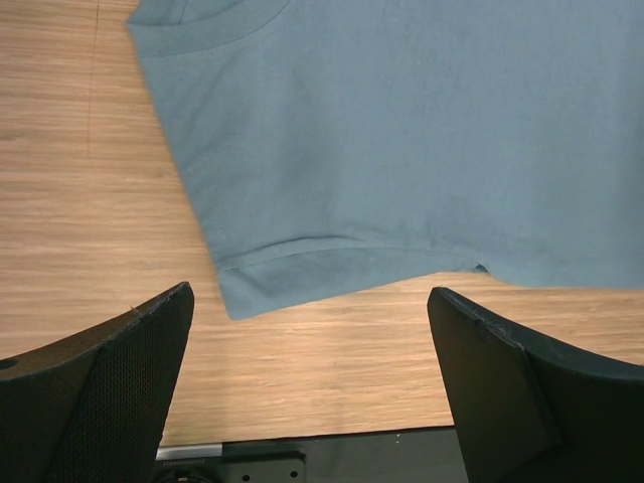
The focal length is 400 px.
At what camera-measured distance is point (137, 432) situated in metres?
0.10

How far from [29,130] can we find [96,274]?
0.11m

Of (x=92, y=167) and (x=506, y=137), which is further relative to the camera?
(x=506, y=137)

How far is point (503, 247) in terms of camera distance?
1.107 ft

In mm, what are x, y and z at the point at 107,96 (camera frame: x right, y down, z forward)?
(-150, -103, 272)

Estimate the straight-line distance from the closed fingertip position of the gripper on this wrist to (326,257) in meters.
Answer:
0.17

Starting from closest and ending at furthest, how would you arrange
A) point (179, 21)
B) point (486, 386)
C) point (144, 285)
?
1. point (486, 386)
2. point (179, 21)
3. point (144, 285)

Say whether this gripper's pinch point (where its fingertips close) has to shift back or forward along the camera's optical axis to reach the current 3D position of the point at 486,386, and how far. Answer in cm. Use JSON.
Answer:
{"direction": "back", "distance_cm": 4.9}

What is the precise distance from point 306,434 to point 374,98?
285 millimetres

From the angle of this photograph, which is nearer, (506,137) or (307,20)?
(307,20)

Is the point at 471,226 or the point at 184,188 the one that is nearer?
the point at 184,188

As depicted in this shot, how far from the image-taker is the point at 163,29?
27.0 centimetres

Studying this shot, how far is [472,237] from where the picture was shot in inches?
13.04

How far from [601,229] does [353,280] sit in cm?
23.0

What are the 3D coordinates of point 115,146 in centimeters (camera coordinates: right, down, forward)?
(-14.8, -6.9, 27.9)

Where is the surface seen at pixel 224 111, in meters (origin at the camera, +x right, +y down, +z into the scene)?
(-0.071, -0.096, 0.286)

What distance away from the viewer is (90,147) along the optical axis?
10.88 inches

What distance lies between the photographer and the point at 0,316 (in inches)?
11.26

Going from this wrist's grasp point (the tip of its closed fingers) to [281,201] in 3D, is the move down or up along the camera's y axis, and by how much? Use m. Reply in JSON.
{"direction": "up", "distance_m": 0.050}

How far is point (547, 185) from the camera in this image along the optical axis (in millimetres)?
335

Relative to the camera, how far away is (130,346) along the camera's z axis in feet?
0.32

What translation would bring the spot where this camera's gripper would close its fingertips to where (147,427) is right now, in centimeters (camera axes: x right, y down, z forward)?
(-4.4, 3.1, -4.4)

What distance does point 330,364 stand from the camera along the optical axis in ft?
1.09

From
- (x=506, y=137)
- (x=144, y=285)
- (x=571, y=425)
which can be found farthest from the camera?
(x=506, y=137)

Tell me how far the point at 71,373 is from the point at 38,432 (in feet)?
0.04

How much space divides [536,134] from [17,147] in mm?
394

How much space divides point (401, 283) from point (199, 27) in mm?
246
